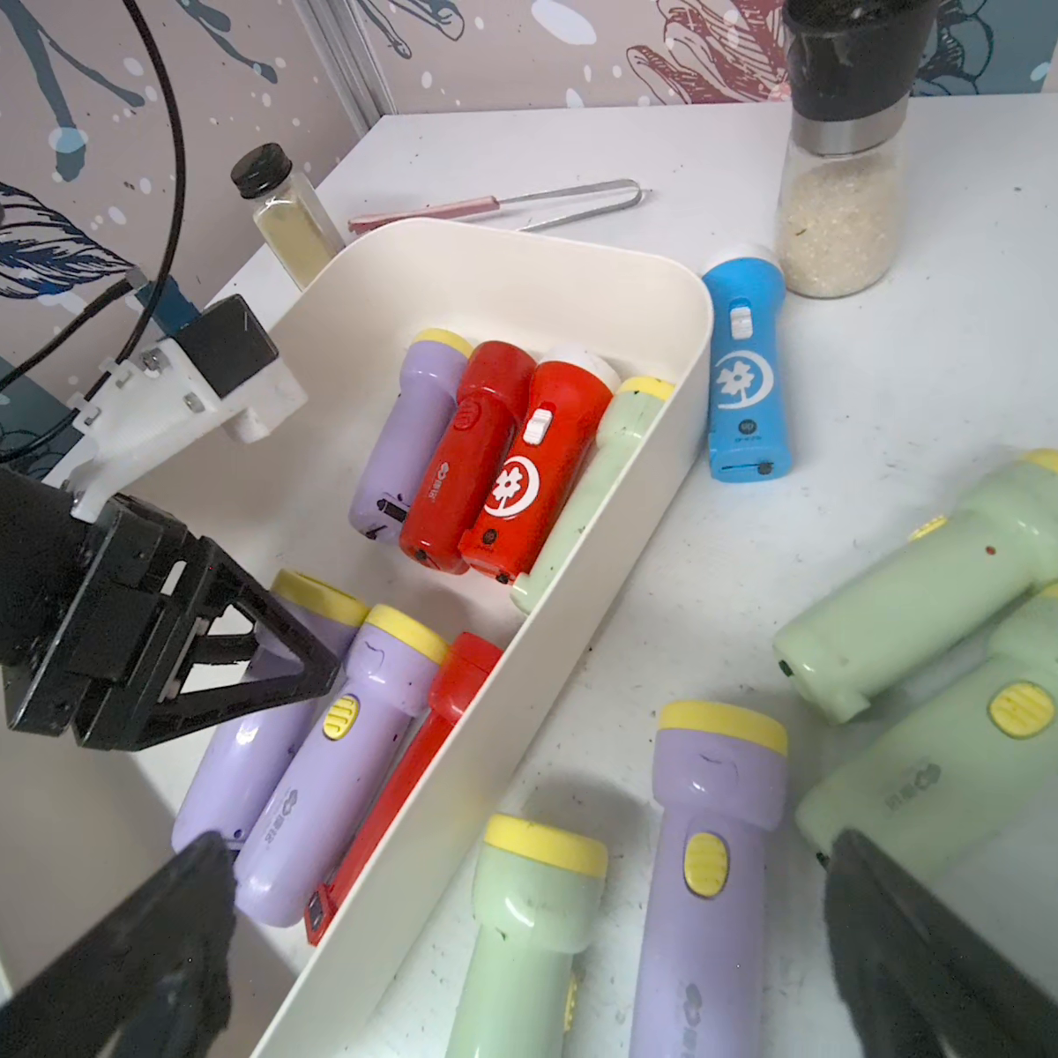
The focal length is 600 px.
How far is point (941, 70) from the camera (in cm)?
41.8
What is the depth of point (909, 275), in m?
0.330
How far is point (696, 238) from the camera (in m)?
0.399
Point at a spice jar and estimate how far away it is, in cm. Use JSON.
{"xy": [296, 226], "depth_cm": 44.4}
